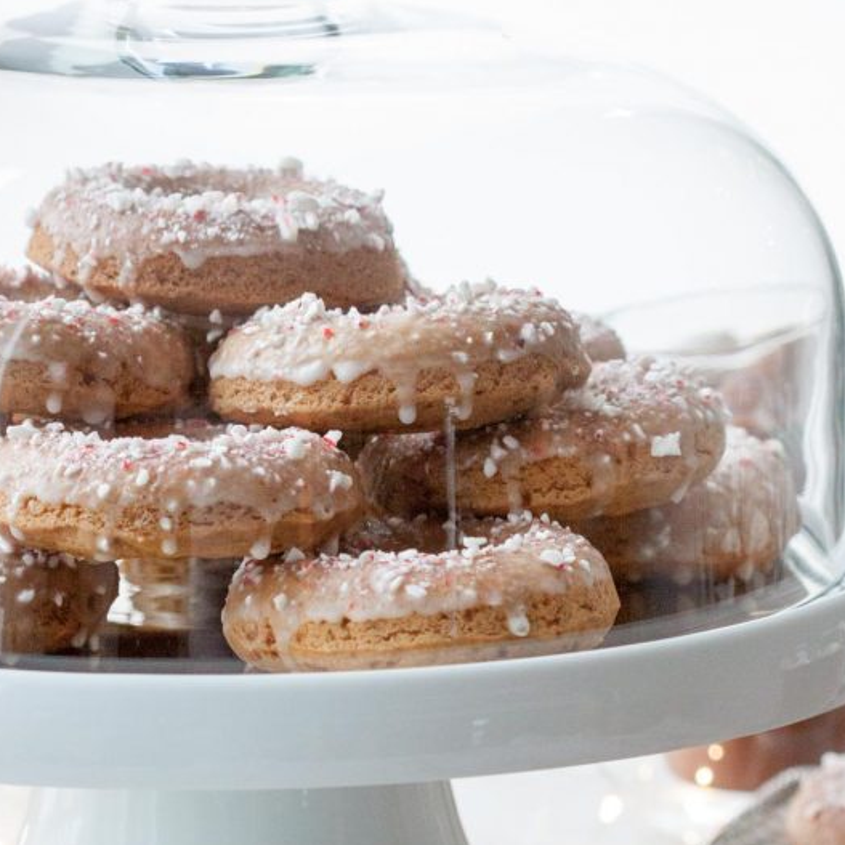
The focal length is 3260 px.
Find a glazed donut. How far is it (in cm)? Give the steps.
Pixel: (424, 605)
Opposite edges: (223, 621), (614, 589)
Span in pixels = sqrt((614 - 223)**2 + (621 - 589)**2) = 392 px
True span ~ 7.3 cm
Distance = focal length * true span / span in pixels = 3260 * 7.3 / 392 = 60.7 cm
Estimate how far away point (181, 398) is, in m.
0.644
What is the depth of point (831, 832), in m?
0.773
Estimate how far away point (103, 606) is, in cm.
62.9
